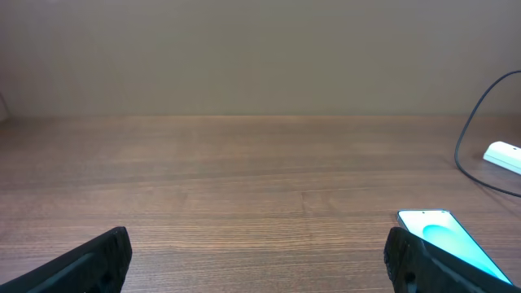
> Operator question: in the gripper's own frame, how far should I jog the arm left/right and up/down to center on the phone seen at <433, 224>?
21.4 cm to the right; 15.8 cm down
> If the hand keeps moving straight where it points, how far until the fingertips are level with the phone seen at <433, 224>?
about 18.0 cm
